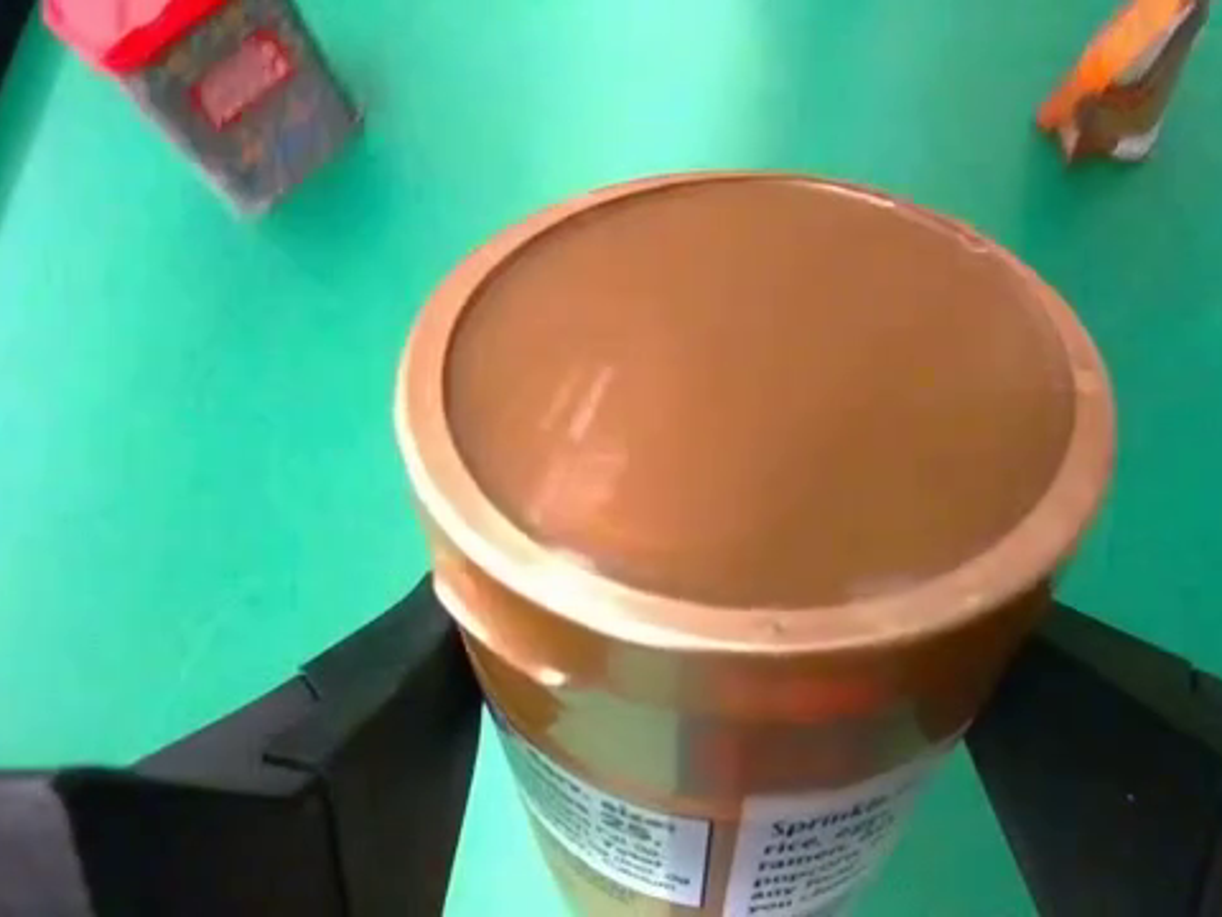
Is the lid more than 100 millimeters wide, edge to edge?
no
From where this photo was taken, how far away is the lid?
71 millimeters
